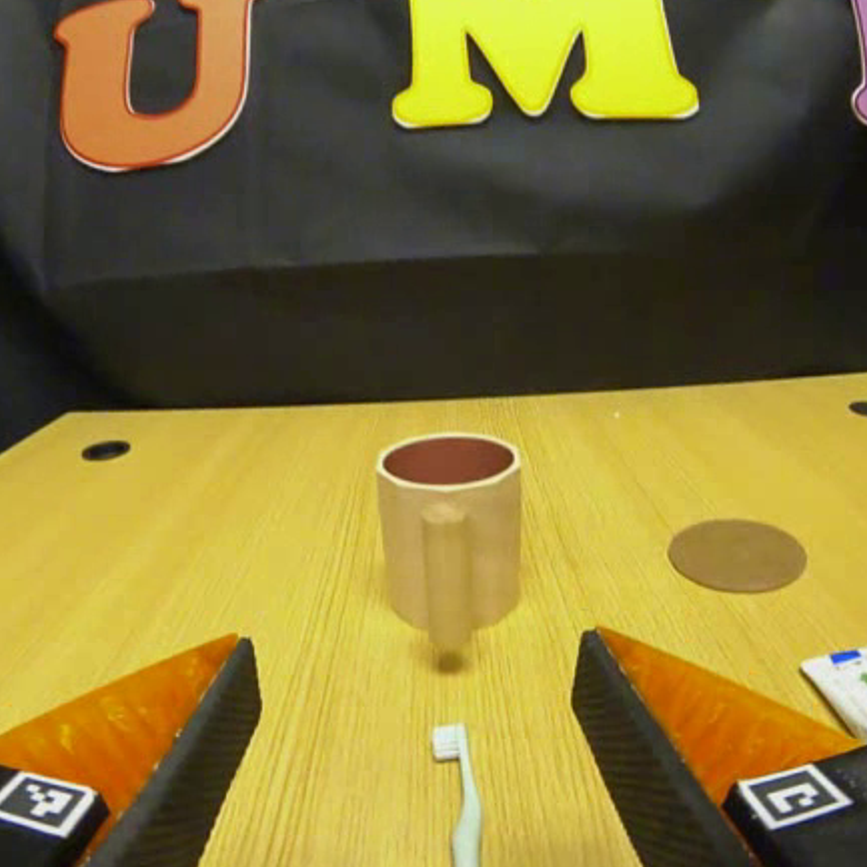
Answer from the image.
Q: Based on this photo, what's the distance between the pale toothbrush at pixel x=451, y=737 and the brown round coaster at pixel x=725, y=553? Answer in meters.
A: 0.21 meters
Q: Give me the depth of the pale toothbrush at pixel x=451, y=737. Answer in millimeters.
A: 227 millimeters
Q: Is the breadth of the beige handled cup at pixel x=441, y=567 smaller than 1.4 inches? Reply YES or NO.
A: NO
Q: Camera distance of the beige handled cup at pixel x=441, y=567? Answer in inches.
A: 10 inches
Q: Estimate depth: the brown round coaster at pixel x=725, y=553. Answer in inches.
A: 14 inches
